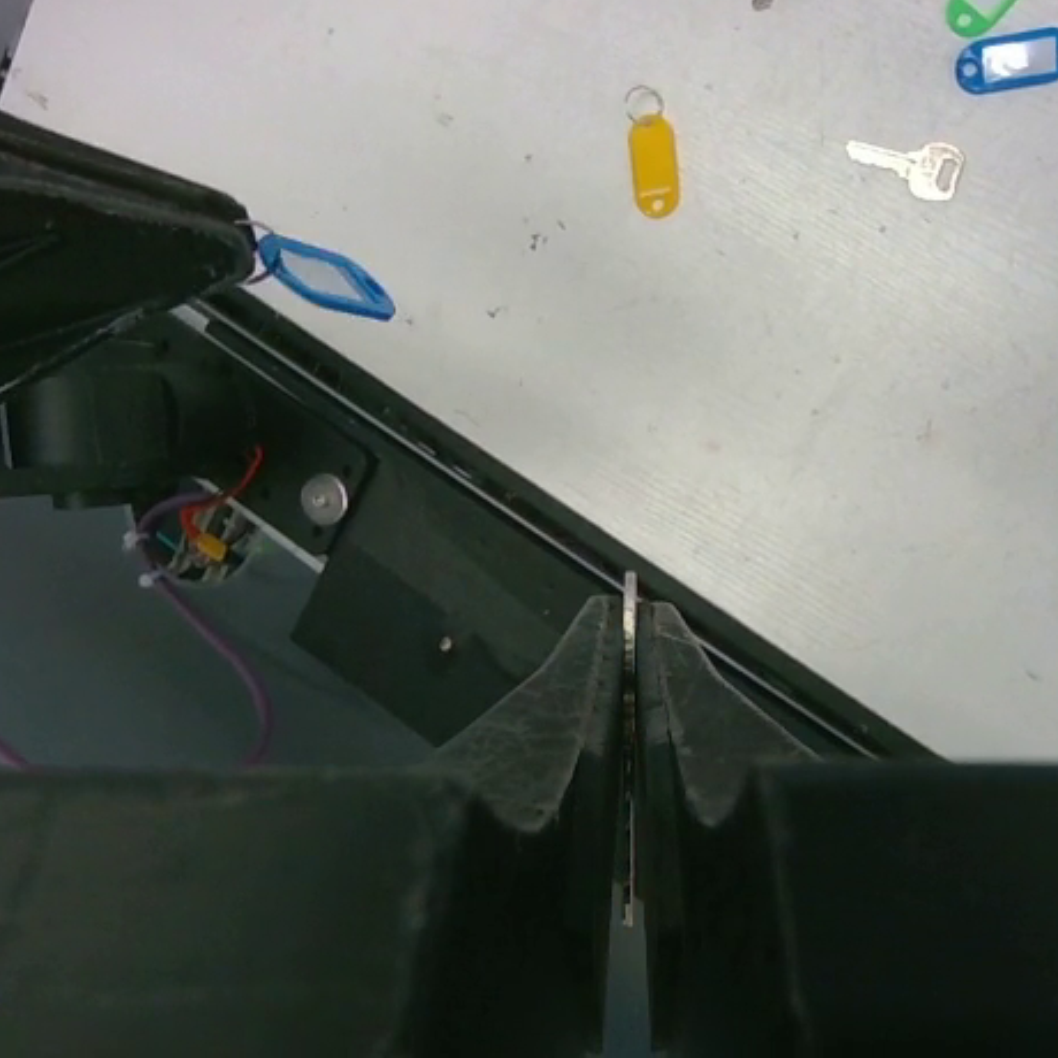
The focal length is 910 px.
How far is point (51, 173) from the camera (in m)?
0.164
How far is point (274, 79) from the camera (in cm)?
49.8
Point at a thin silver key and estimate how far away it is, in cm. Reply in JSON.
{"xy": [930, 171], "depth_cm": 40.7}
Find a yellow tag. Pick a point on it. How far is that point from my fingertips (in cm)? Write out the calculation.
Where the fingertips would meet: pixel (628, 617), depth: about 14.9 cm
Yellow tag: pixel (654, 139), depth: about 43.9 cm
Forward = object depth - fingertip depth = 43.9 - 14.9 = 29.0 cm
Right of the fingertips: about 0.7 cm
Down from the fingertips: about -19.6 cm
Total distance = sqrt(forward^2 + right^2 + down^2) = sqrt(29.0^2 + 0.7^2 + (-19.6)^2) = 35.0 cm
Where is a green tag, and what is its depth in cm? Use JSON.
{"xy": [980, 17], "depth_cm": 39.5}
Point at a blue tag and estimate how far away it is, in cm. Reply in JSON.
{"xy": [1022, 58], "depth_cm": 39.0}
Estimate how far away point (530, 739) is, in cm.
8.7
